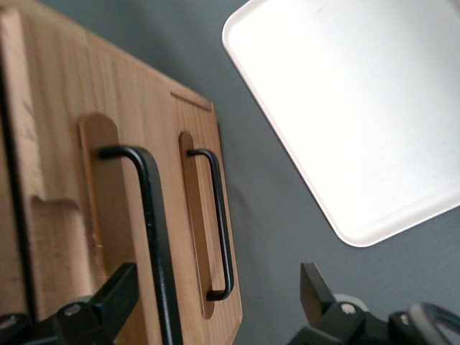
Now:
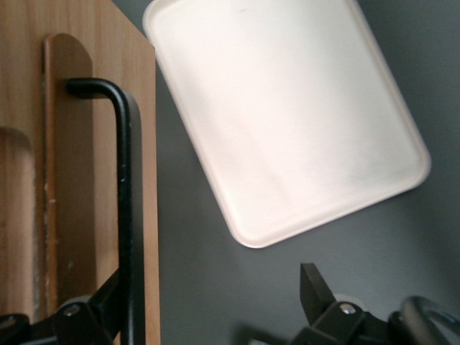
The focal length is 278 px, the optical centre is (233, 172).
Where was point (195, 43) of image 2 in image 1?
[275, 51]
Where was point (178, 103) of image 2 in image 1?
[265, 112]
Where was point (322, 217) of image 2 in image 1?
[432, 209]
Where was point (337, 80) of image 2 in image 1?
[434, 65]
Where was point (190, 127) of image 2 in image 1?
[279, 134]
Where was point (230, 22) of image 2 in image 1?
[308, 24]
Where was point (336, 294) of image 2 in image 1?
[458, 289]
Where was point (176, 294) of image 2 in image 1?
[283, 297]
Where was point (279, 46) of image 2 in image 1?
[364, 40]
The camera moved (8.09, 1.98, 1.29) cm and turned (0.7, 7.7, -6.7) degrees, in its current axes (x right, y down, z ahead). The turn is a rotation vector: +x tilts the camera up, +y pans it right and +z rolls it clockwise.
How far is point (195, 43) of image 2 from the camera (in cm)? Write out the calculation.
Same point in image 1: (275, 51)
Lens distortion: small
Without the rotation = (275, 51) rotated by (-0.7, -7.7, 6.7) degrees = (251, 60)
Parallax in x = 251 - 195 = 56 px
Pixels from centre = 251 - 233 = 18 px
Depth = (focal length × move right - pixels from centre × move ahead) / parallax = (278 × 8.09 - 18 × 1.29) / 56 = (2249.02 - 23.22) / 56 = 2225.8 / 56 = 39.7 cm
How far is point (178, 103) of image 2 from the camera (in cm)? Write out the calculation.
Same point in image 1: (265, 112)
Lens distortion: small
Without the rotation = (265, 112) rotated by (-0.7, -7.7, 6.7) degrees = (234, 118)
Parallax in x = 234 - 178 = 56 px
Pixels from centre = 234 - 233 = 1 px
Depth = (focal length × move right - pixels from centre × move ahead) / parallax = (278 × 8.09 - 1 × 1.29) / 56 = (2249.02 - 1.29) / 56 = 2247.73 / 56 = 40.1 cm
